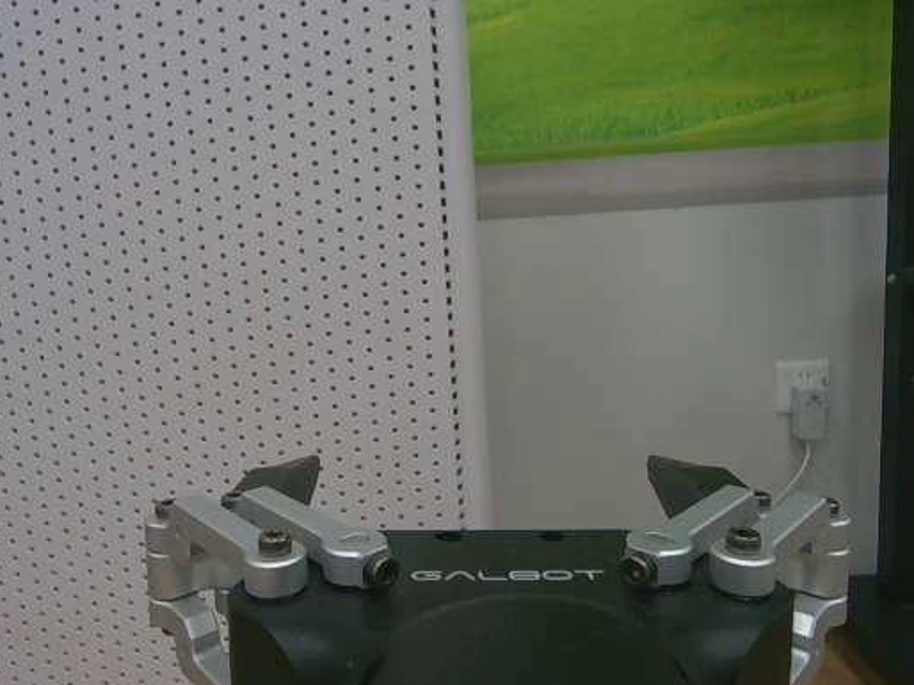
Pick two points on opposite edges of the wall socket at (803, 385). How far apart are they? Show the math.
True span ≈ 7.9 cm
Endpoints: (776, 387), (828, 385)
Span in the image = √((828 - 776)² + (387 - 385)²) = 52 px
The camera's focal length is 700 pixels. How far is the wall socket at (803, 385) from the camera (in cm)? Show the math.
Depth = focal length × true span / span in the image = 700 × 7.9 / 52 = 106.3 cm
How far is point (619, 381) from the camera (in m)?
1.14
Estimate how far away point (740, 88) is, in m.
1.06
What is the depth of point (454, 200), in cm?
58.4
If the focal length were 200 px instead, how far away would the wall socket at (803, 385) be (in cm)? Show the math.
Depth = focal length × true span / span in the image = 200 × 7.9 / 52 = 30.4 cm
